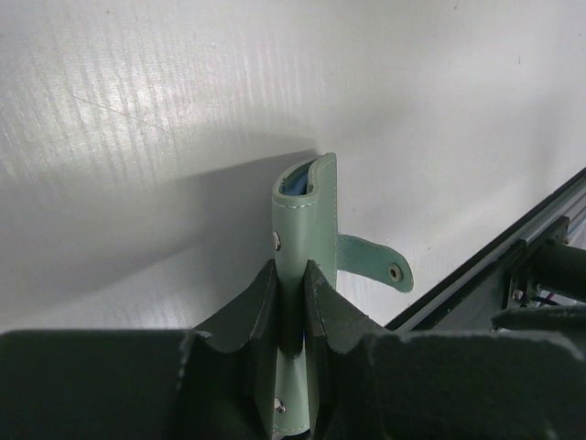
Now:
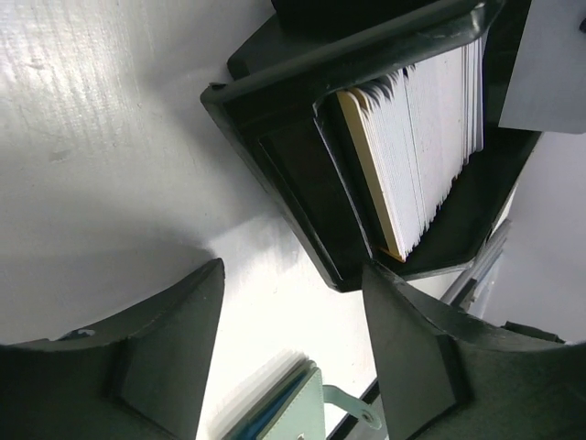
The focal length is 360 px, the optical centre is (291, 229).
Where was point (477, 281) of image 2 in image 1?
[570, 226]
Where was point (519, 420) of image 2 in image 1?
on the gripper
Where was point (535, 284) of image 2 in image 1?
out of view
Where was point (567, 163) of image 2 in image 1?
out of view
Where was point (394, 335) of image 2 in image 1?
on the gripper
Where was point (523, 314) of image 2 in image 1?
out of view
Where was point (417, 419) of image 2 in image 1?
on the gripper
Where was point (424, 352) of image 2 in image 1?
on the gripper
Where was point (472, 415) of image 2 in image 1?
on the gripper
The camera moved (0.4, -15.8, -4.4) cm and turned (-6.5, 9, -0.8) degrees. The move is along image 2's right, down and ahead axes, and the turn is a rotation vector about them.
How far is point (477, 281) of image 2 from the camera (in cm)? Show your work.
Same point in image 1: (570, 226)
Lens distortion: too large to triangulate
Depth ≈ 61.3 cm
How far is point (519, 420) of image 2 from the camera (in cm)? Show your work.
Same point in image 1: it moves with the camera, so can't triangulate
Depth ≈ 5.1 cm
